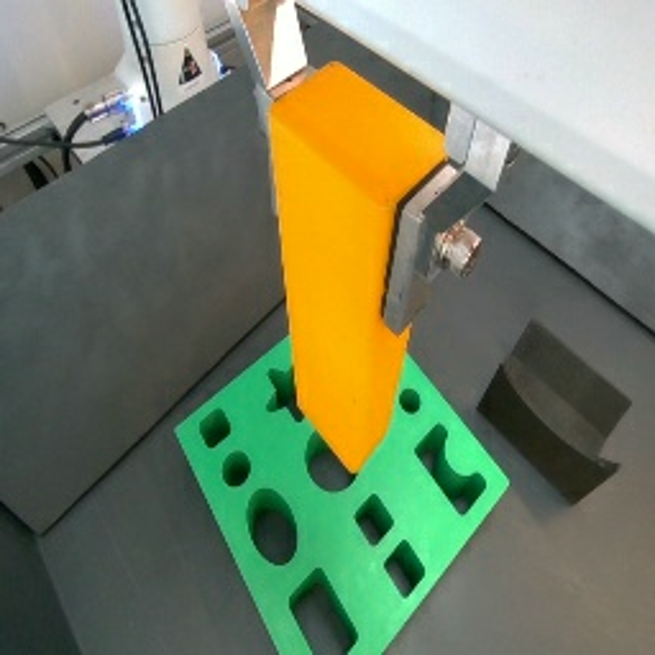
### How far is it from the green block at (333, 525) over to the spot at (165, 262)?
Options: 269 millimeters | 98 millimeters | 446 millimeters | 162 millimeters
269 millimeters

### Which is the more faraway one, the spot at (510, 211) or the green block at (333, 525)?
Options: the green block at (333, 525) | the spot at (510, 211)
the spot at (510, 211)

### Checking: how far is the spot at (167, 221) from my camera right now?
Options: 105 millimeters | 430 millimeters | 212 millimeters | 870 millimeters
430 millimeters

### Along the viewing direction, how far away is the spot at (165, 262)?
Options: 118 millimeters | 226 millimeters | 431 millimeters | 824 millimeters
431 millimeters

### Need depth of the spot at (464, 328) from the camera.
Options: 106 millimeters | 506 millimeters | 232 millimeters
506 millimeters

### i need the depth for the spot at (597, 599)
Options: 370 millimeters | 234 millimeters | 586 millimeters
370 millimeters

